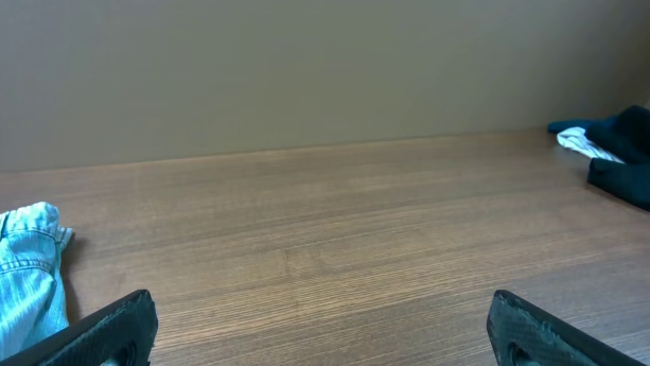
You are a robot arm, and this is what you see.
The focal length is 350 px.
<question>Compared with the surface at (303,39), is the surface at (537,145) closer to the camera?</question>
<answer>no</answer>
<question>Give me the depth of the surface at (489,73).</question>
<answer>66.2 cm</answer>
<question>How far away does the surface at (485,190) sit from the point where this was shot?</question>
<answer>51.7 cm</answer>
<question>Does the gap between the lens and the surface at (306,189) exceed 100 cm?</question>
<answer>no</answer>
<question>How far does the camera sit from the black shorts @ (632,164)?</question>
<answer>52.3 cm</answer>
